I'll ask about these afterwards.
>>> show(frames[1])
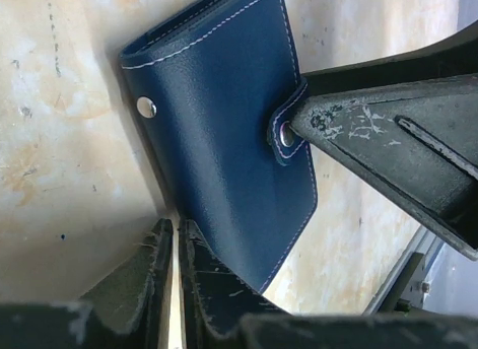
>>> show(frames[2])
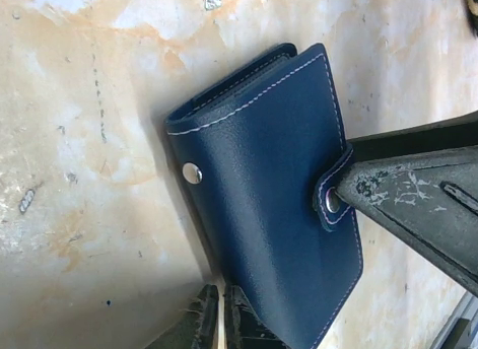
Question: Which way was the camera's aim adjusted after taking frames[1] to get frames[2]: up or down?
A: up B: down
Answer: A: up

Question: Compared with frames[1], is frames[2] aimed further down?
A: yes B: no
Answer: B: no

